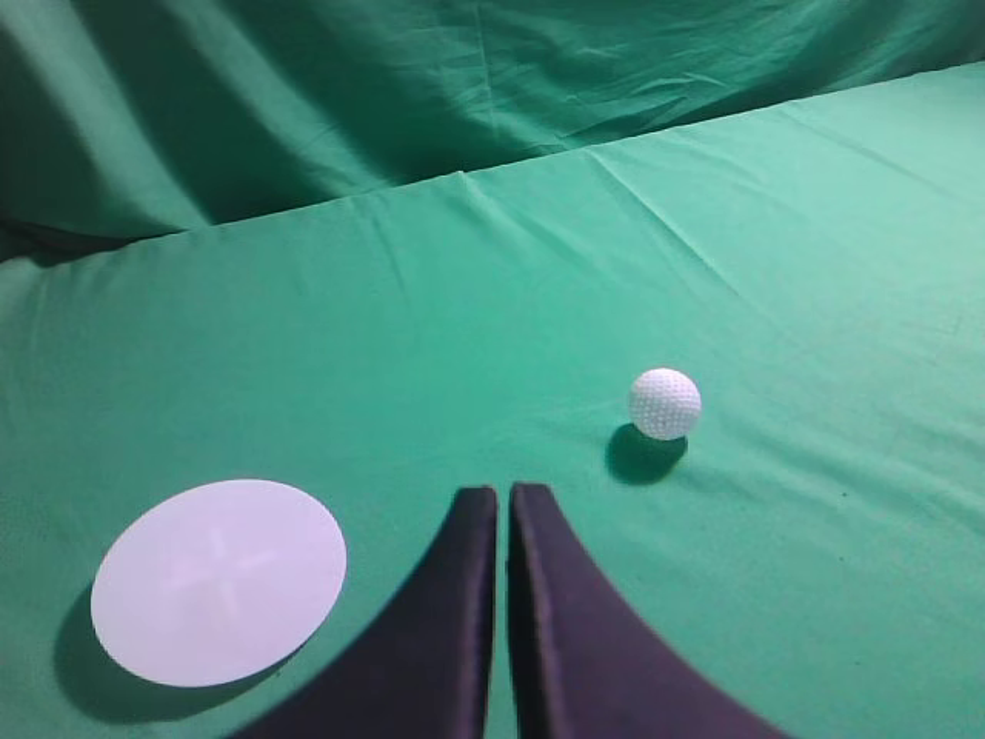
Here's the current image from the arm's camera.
Which half of the photo should I crop off to keep the ball, right or left?
(A) right
(B) left
=> B
When packing a bag, which of the ball or the white round plate at (220, 581) is the bulkier item to fit in?
(A) the white round plate
(B) the ball
=> A
The ball sits toward which compass direction, east or west, if this photo was taken with the camera level and looking north?
(A) west
(B) east
=> B
